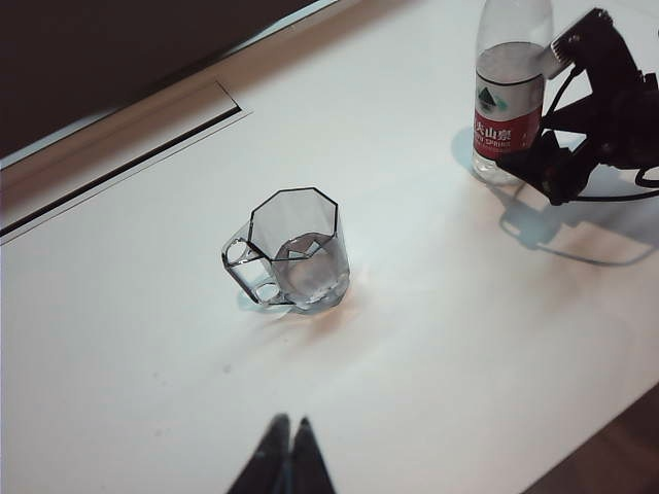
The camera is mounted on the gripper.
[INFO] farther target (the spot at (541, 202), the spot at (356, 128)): spot at (356, 128)
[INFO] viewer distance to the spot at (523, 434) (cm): 36.3
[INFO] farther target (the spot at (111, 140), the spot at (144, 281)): spot at (111, 140)
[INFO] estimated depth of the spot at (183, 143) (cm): 64.6
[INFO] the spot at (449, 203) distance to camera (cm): 50.6
